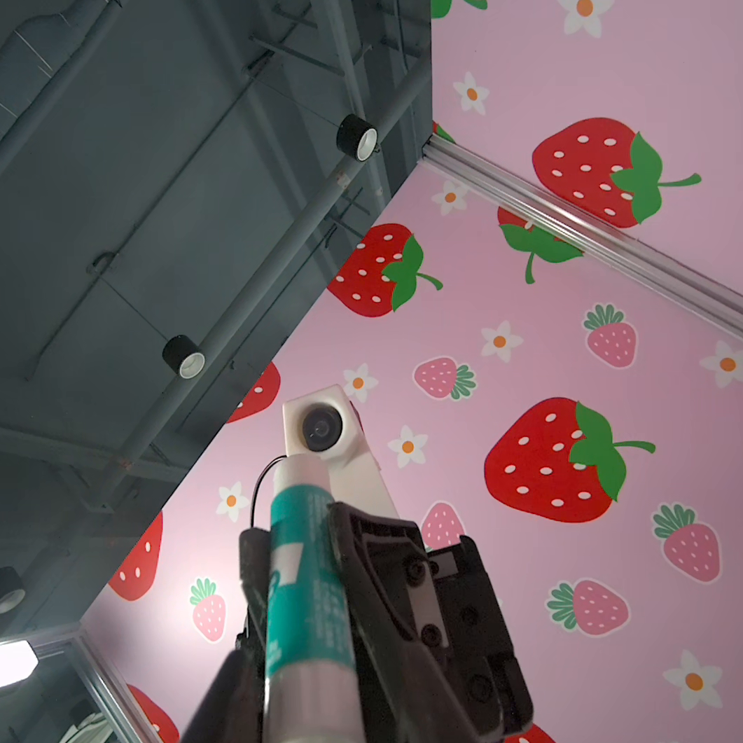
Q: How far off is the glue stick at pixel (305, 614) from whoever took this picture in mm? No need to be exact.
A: ~107mm
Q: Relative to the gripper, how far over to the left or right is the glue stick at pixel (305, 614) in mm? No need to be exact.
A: left 5mm
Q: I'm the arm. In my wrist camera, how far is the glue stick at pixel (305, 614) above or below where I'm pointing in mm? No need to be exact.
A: up 1mm
